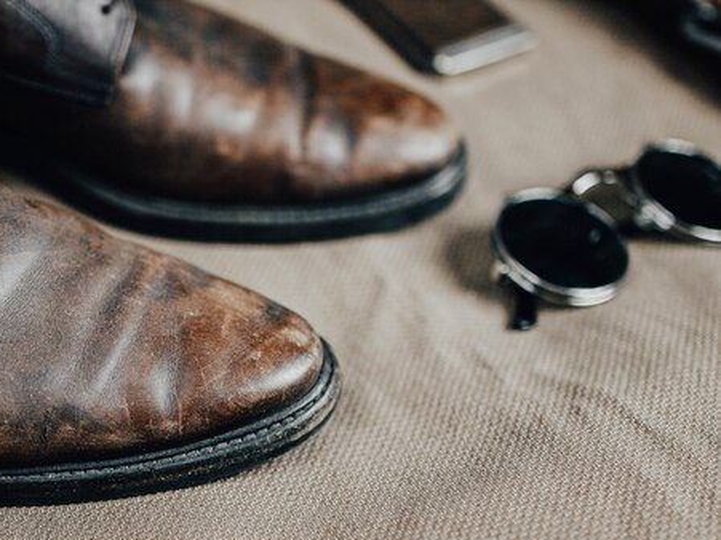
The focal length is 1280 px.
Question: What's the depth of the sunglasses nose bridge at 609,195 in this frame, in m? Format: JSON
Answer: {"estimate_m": 0.459}

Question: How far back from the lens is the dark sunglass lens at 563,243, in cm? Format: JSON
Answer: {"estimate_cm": 42.7}

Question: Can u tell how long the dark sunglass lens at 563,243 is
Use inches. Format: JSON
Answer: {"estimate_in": 1.8}

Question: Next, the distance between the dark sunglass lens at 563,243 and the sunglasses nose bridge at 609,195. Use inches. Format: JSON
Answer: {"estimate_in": 1.8}

